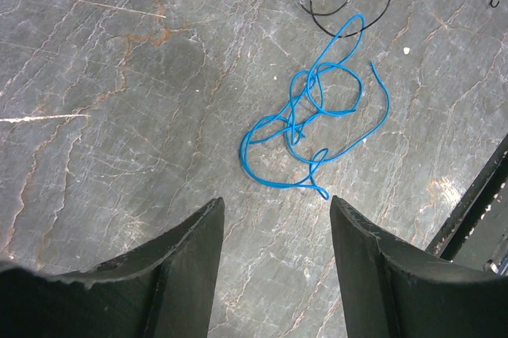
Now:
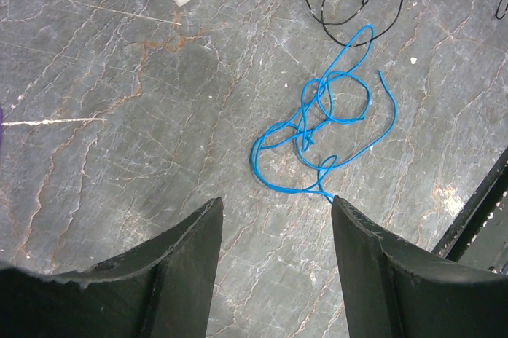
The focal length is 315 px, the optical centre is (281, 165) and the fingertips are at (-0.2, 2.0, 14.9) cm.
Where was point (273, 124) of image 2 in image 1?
[262, 117]
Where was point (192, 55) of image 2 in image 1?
[177, 49]
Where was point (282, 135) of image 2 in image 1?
[272, 128]
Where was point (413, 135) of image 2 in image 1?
[407, 127]
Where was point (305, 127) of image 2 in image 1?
[296, 121]
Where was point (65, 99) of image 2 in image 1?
[46, 95]
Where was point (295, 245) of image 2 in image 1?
[288, 241]
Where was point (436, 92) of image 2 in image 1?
[430, 83]
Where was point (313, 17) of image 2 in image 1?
[301, 8]
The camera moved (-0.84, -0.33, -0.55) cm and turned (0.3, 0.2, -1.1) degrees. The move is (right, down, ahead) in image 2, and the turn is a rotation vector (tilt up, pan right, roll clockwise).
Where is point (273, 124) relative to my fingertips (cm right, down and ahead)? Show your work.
In image 1: (262, 117)
Lens distortion: small
Without the rotation = (262, 117) rotated by (-0.3, -0.2, 1.1) degrees = (262, 118)
Disparity in x = 262 - 273 = -11 px
Pixels from centre = 262 - 281 = -19 px
Depth = (focal length * move right - pixels from centre * move ahead) / disparity = (315 * (-0.84) - (-19) * (-0.55)) / (-11) = (-264.6 - 10.45) / (-11) = -275.05 / (-11) = 25.0 cm
Right of the camera = (x - centre x) * depth / focal length = (273 - 281) * 25.0 / 315 = -0.6 cm
Down from the camera = (y - centre y) * depth / focal length = (124 - 165) * 25.0 / 315 = -3.3 cm
From the fingertips = (right, down, depth) - fingertips = (-0.6, -3.3, 25.0) - (-0.2, 2.0, 14.9) = (-0.4, -5.3, 10.1) cm
If I closed now, would that point be between the fingertips? no
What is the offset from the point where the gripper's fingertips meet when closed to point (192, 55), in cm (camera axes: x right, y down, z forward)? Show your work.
In image 1: (177, 49)
Lens distortion: small
Without the rotation = (177, 49) rotated by (-0.3, -0.2, 1.1) degrees = (178, 49)
Disparity in x = 178 - 192 = -14 px
Pixels from centre = 178 - 281 = -103 px
Depth = (focal length * move right - pixels from centre * move ahead) / disparity = (315 * (-0.84) - (-103) * (-0.55)) / (-14) = (-264.6 - 56.65) / (-14) = -321.25 / (-14) = 22.9 cm
Right of the camera = (x - centre x) * depth / focal length = (192 - 281) * 22.9 / 315 = -6.5 cm
Down from the camera = (y - centre y) * depth / focal length = (55 - 165) * 22.9 / 315 = -8.0 cm
From the fingertips = (right, down, depth) - fingertips = (-6.5, -8.0, 22.9) - (-0.2, 2.0, 14.9) = (-6.3, -10.0, 8.0) cm
If I closed now, would that point be between the fingertips? no
